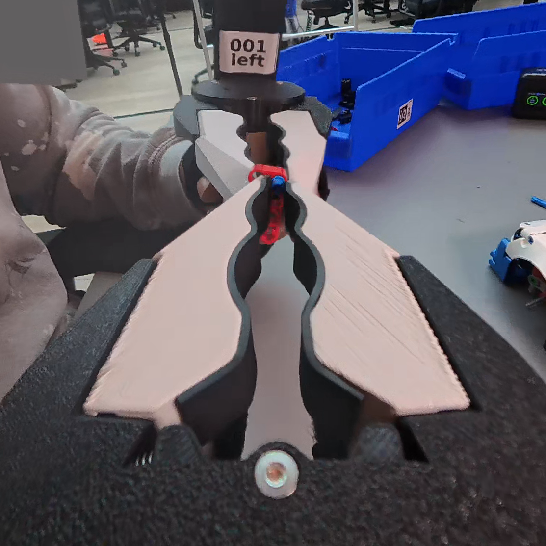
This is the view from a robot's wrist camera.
how far past the point at (429, 319) is the point at (164, 107), depth-wise
Roughly is fine. 296cm
From this vantage point, how far off is the point at (135, 103)? Roughly is fine. 320cm
Which is nearer in depth, the point at (487, 105) or the point at (388, 308)? the point at (388, 308)
i need the depth for the point at (452, 108)
Roughly is fine. 57cm
For the log: distance between the point at (377, 276) and the point at (388, 308)? Roughly is fine. 1cm
What is the distance between the point at (164, 107) and the point at (429, 319), measured point to point? Roughly is fine. 339cm
I'm wondering how far the point at (452, 108) is from the point at (135, 103). Roughly is fine. 324cm
